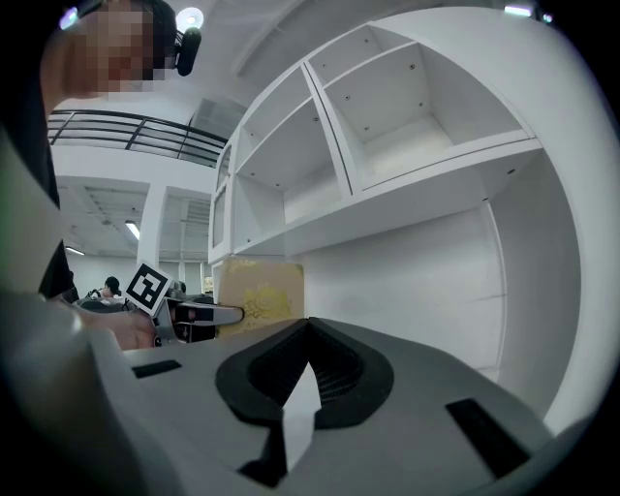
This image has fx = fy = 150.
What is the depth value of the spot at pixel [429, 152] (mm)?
Approximately 304 mm
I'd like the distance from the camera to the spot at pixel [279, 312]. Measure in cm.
Approximately 25.6 cm
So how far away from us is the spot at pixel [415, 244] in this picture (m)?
Approximately 0.350 m
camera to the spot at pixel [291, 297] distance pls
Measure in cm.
Approximately 27.1 cm
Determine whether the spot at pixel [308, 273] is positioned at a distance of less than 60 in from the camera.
Yes
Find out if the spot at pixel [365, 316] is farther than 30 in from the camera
No
